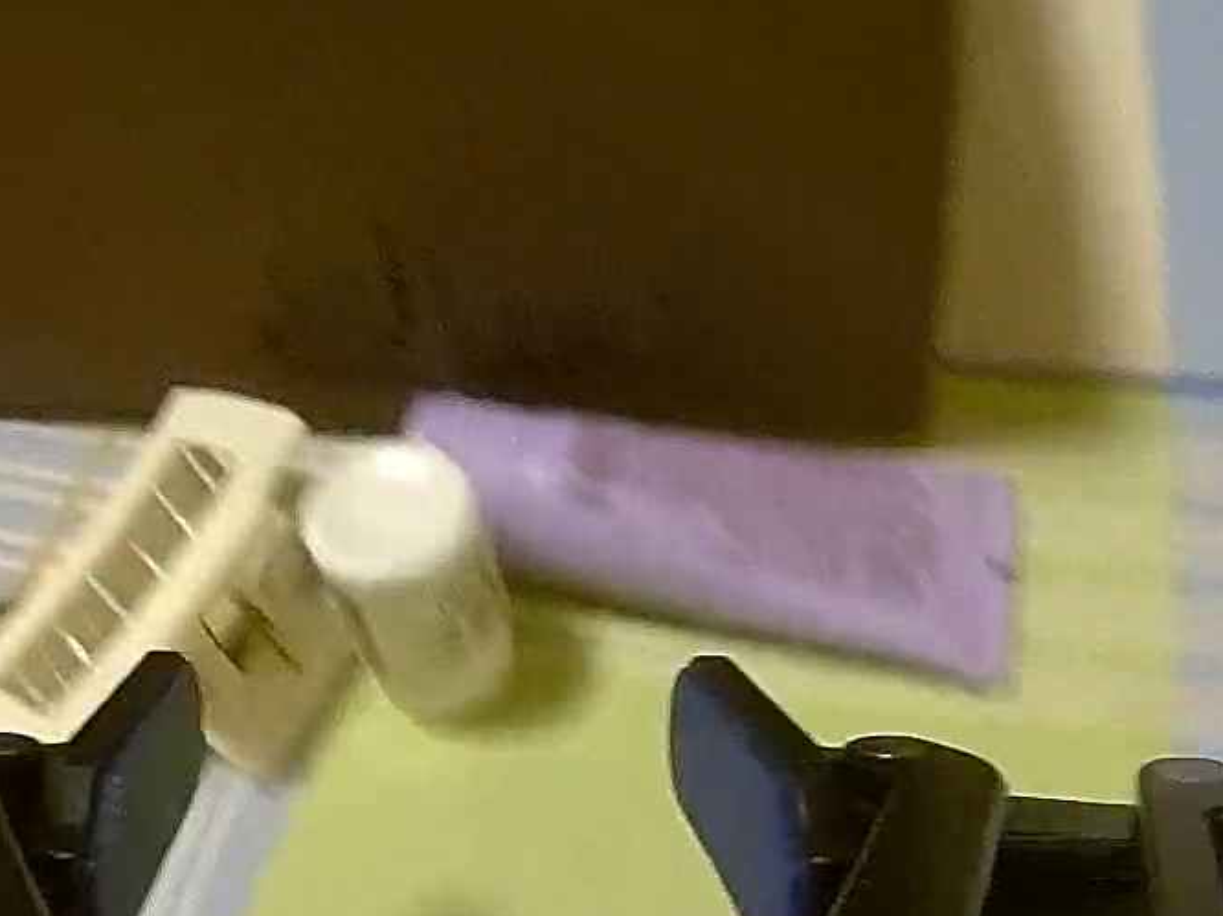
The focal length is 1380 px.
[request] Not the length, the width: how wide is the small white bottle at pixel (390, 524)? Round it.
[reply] About 2 cm.
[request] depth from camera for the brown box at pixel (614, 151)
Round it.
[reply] About 21 cm.
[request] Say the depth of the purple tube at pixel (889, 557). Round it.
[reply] About 23 cm.
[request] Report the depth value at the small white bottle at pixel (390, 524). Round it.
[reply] About 21 cm.
